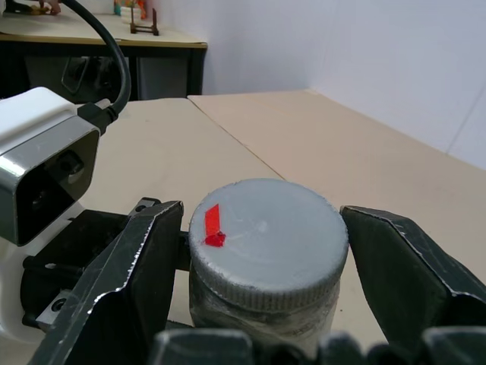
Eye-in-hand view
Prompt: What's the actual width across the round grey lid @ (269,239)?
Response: I'd put it at 4.3 centimeters.

